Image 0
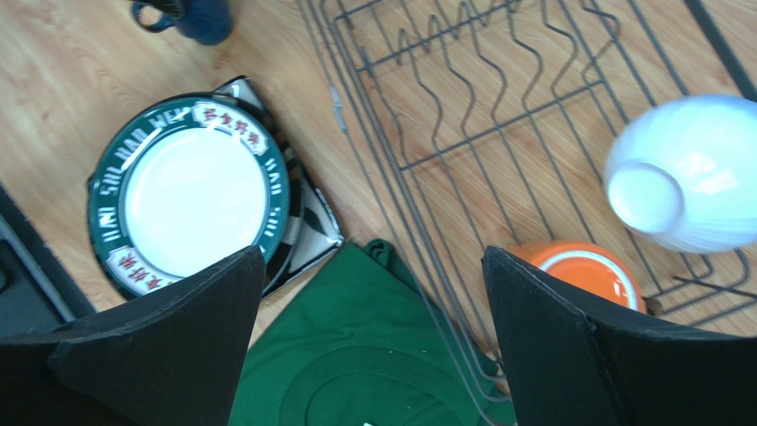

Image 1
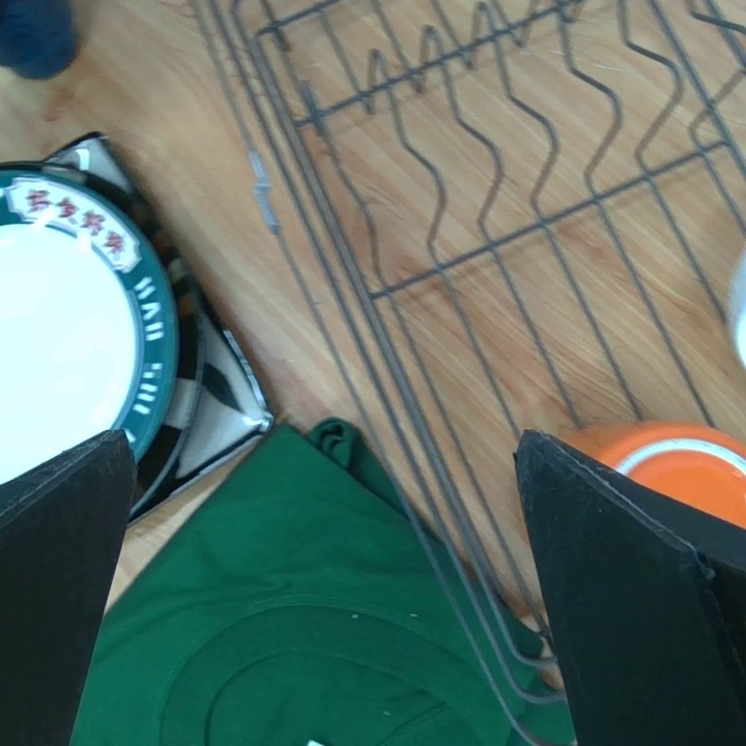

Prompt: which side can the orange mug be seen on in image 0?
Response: right

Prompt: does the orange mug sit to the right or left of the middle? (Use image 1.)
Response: right

